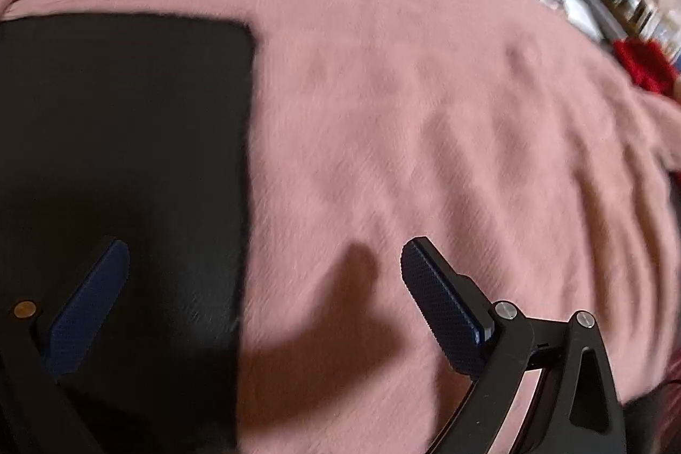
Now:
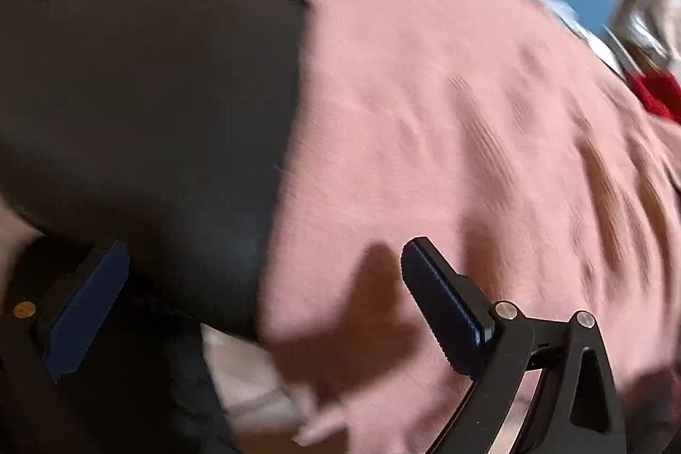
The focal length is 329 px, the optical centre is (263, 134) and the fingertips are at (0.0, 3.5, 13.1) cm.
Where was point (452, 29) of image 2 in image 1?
[421, 28]
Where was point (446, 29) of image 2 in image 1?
[415, 28]
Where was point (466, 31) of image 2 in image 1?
[437, 28]
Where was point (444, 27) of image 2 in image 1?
[412, 26]
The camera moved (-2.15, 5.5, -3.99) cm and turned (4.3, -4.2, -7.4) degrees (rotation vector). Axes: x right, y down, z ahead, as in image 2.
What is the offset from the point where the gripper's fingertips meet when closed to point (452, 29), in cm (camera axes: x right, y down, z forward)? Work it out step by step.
Same point in image 1: (421, 28)
Lens distortion: too large to triangulate
Depth: about 23.1 cm
Right of the camera: about 15.7 cm
Down from the camera: about -8.7 cm
From the fingertips = (right, down, depth) - fingertips = (15.7, -8.7, 23.1) - (0.0, 3.5, 13.1) = (15.7, -12.2, 10.0) cm
Would closing now pinch that exact spot? no
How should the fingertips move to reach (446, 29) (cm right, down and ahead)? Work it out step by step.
Same point in image 1: (415, 28)
Lens distortion: too large to triangulate
Depth: about 23.0 cm
Right of the camera: about 15.1 cm
Down from the camera: about -8.7 cm
From the fingertips = (right, down, depth) - fingertips = (15.1, -8.7, 23.0) - (0.0, 3.5, 13.1) = (15.1, -12.2, 9.9) cm
Would closing now pinch that exact spot? no
